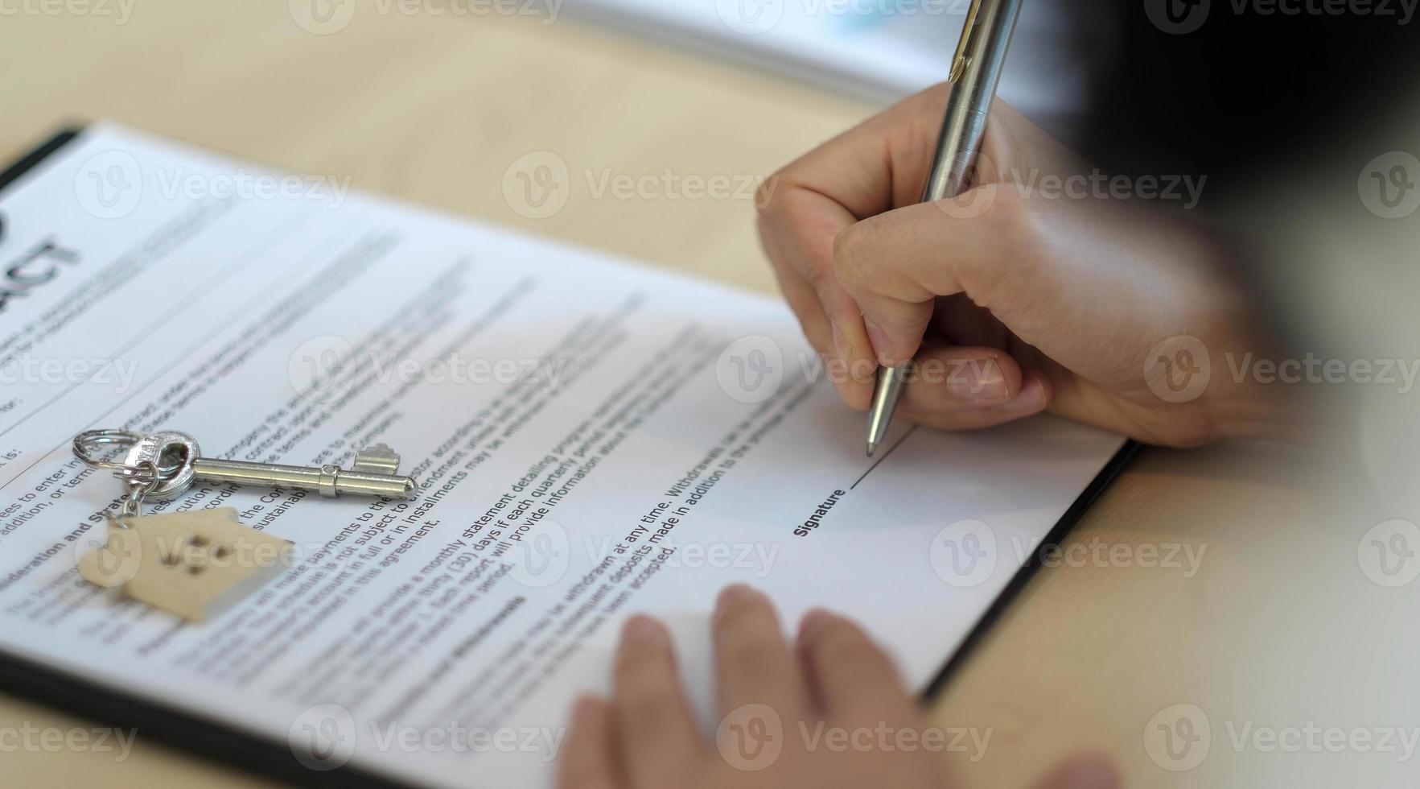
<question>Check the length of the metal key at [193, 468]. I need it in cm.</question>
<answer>roughly 7.3 cm</answer>
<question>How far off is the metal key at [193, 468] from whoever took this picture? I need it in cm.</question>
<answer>roughly 37.8 cm</answer>
